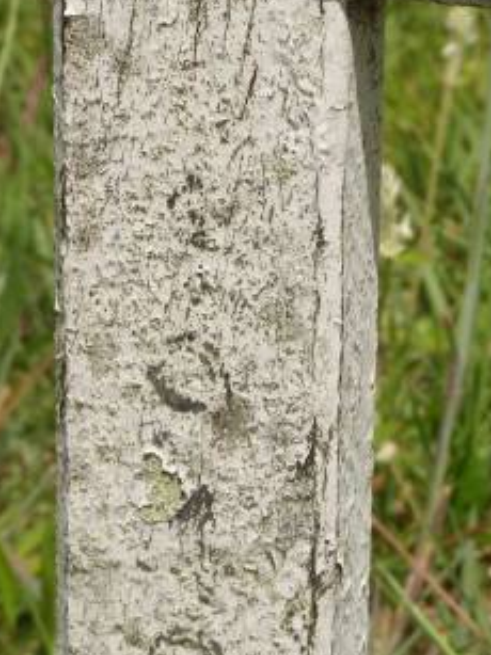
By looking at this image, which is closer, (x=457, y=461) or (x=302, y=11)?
(x=302, y=11)

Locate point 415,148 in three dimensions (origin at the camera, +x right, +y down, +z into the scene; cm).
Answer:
(21, -22, 267)

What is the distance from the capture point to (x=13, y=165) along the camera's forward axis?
2.72m

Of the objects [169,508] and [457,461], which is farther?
[457,461]

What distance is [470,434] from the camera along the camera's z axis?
6.96ft

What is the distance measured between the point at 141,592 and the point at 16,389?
3.79ft

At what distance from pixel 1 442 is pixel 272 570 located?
1.14 metres

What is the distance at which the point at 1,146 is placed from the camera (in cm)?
289

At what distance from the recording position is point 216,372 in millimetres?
1166

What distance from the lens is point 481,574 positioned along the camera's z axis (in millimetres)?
2110

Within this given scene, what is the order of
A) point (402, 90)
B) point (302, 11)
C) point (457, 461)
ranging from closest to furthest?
1. point (302, 11)
2. point (457, 461)
3. point (402, 90)

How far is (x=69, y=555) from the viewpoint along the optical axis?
1230 mm

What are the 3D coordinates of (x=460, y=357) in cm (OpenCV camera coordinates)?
(18, 3, 182)

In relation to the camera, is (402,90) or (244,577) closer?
(244,577)

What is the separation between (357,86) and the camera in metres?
1.12

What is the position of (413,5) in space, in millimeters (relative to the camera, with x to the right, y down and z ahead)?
(247, -476, 3145)

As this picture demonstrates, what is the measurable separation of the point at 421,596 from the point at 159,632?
85 cm

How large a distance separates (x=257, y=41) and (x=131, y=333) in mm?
180

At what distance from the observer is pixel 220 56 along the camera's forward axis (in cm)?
112

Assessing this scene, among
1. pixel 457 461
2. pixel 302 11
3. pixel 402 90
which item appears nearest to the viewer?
pixel 302 11

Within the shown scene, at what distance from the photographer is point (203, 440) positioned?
46.6 inches

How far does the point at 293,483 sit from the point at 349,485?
41 mm

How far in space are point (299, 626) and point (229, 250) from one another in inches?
8.6
